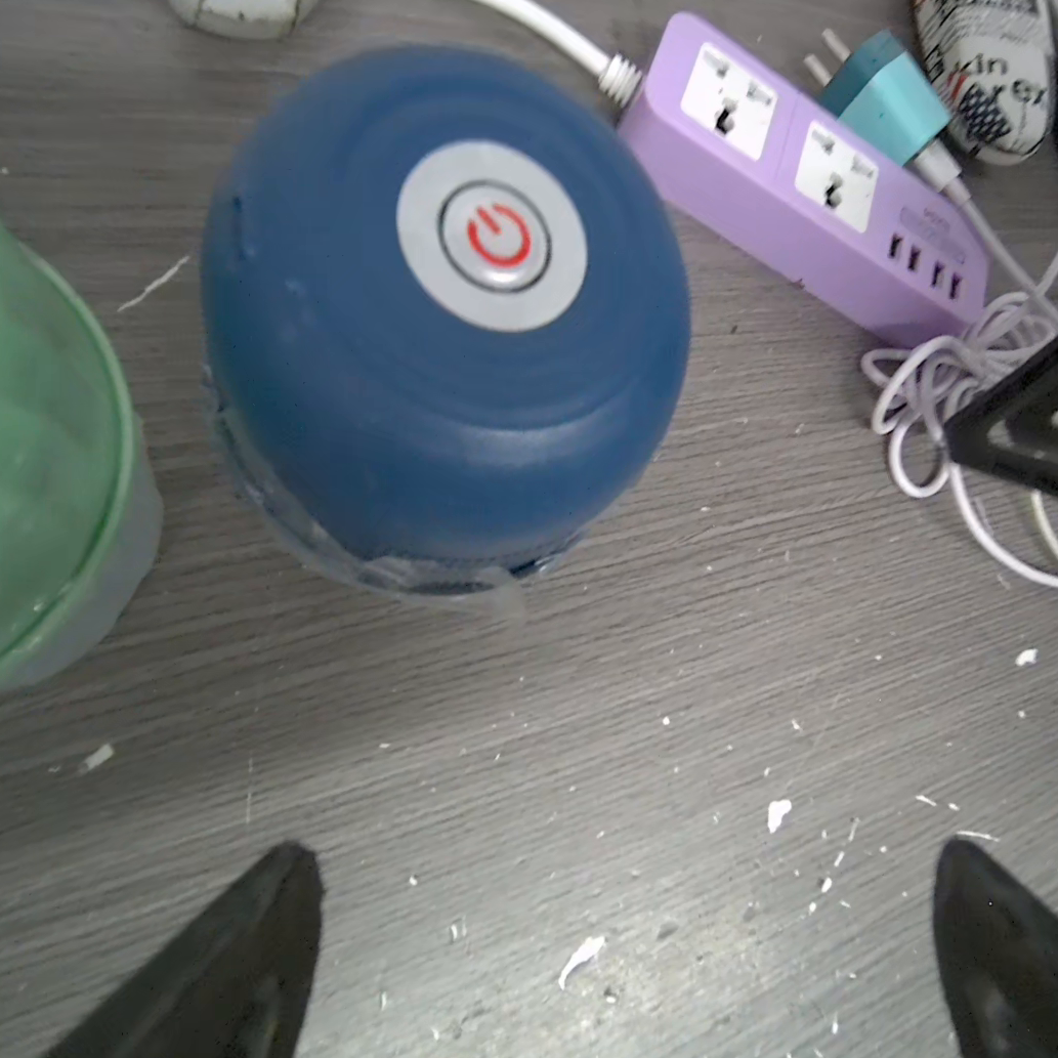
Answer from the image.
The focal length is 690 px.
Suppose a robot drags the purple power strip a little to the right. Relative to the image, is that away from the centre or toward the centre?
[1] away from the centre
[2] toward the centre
[1]
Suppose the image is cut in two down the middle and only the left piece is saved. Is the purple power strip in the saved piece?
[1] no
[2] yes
[1]
